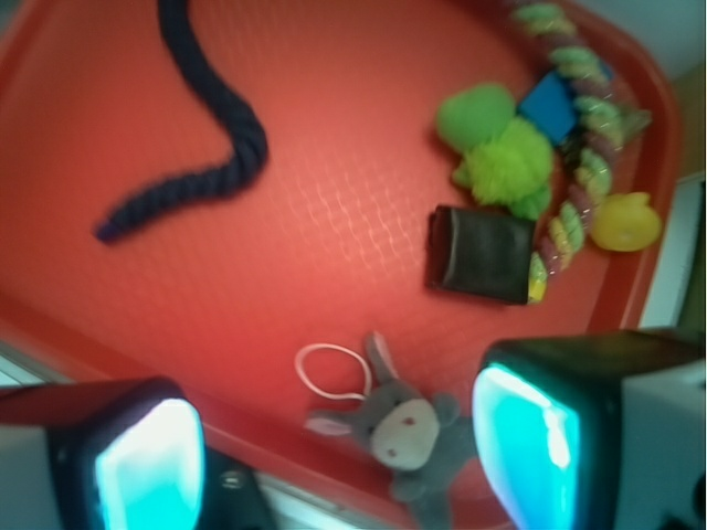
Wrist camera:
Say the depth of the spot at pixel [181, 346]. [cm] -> 18.5
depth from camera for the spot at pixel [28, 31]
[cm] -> 19.5
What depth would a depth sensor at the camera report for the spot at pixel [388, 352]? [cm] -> 18.2
